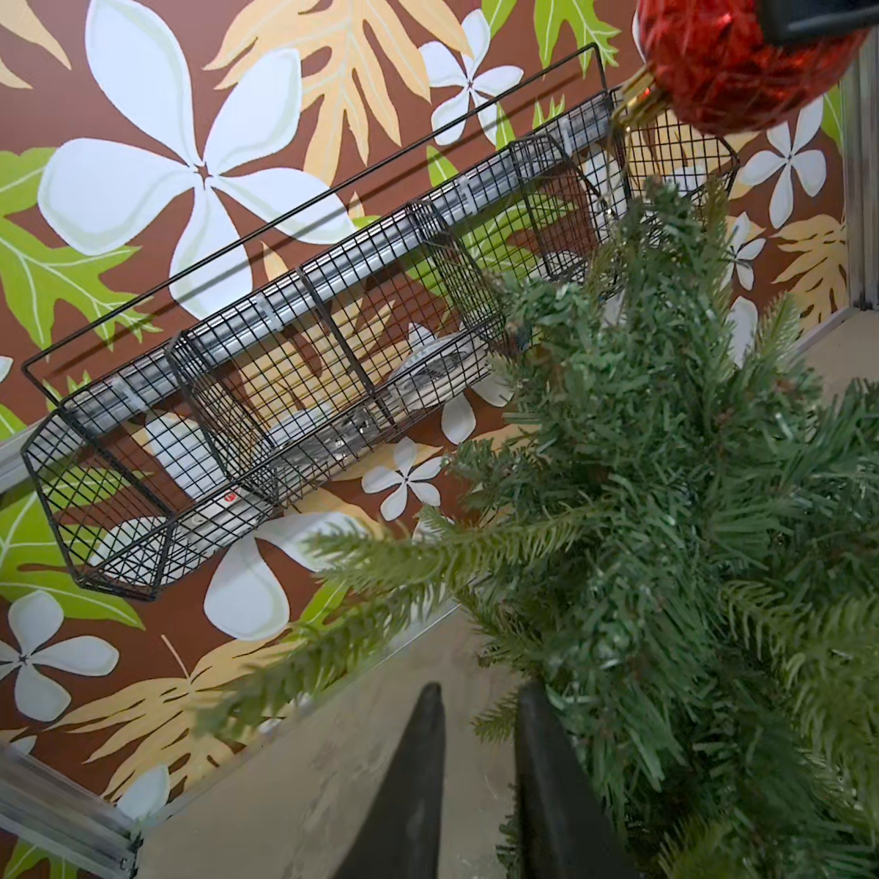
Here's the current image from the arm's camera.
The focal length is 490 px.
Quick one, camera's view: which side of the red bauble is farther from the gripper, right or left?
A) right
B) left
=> A) right
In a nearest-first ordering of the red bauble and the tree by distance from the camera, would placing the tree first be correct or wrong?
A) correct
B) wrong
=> B) wrong
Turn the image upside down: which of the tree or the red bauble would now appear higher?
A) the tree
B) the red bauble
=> A) the tree
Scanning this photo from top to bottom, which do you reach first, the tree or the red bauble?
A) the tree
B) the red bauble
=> B) the red bauble
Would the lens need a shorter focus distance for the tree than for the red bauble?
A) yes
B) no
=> B) no
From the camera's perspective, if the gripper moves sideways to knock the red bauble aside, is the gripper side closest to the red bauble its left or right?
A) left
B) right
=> B) right
